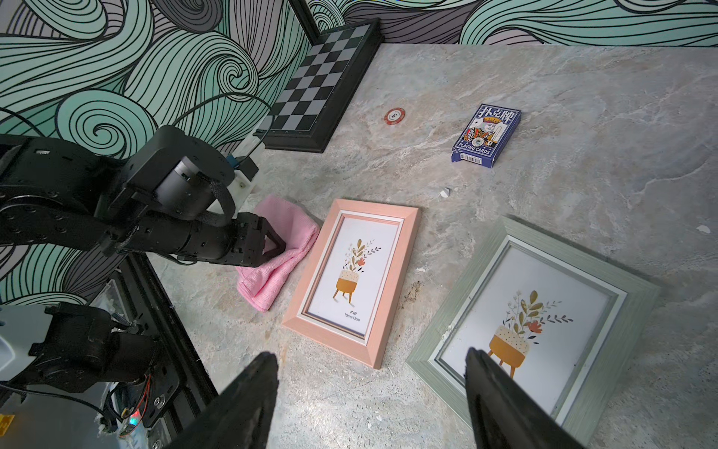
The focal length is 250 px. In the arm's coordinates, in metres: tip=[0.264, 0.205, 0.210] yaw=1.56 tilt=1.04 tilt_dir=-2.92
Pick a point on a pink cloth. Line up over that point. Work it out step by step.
Pink cloth: pixel (260, 283)
Spot straight below the gripper: (434, 377)
Error right in the image ≈ -0.247 m
Error up in the image ≈ 0.116 m
Image right, in the arm's axes = (cos(yaw), sin(yaw)) = (cos(1.56), sin(1.56)) = (0.011, 1.000)
Image up, in the arm's axes = (-sin(yaw), cos(yaw)) = (-1.000, 0.011)
Move = error right × image right + error up × image up = -0.247 × (0.011, 1.000) + 0.116 × (-1.000, 0.011) = (-0.119, -0.246) m
Target = tip + move = (0.264, 0.205) + (-0.119, -0.246) = (0.145, -0.041) m
Distance to move = √((-0.119)² + (-0.246)²) = 0.273 m
Already lined up (within 0.02 m)? 0.273 ≥ 0.02, so no
